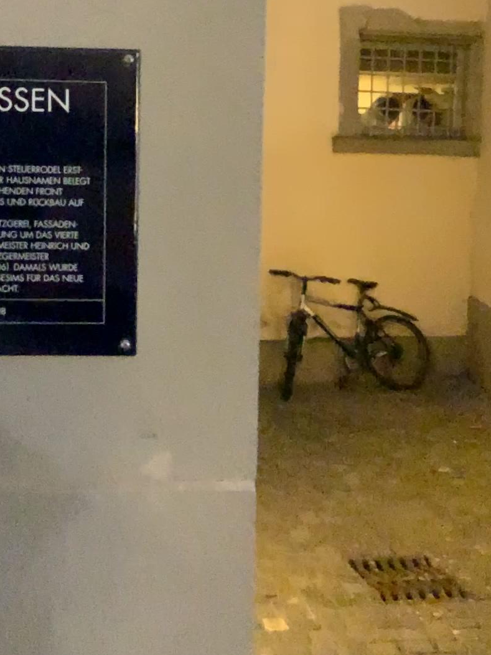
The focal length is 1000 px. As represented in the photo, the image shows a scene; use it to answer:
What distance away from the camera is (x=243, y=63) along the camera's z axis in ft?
2.90

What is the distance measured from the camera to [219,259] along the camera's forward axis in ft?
2.99

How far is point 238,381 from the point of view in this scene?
3.00ft

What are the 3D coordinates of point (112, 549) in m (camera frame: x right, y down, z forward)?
(-0.12, 0.20, 0.94)

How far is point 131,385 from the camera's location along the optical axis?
3.03 ft

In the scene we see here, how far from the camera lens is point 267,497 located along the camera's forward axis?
507 cm

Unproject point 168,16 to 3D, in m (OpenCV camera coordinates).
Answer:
(-0.07, -0.28, 0.87)

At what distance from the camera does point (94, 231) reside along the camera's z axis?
2.93 feet

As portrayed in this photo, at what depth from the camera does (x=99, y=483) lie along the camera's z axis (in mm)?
932

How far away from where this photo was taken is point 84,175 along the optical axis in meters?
0.88

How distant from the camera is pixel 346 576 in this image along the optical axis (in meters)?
4.06
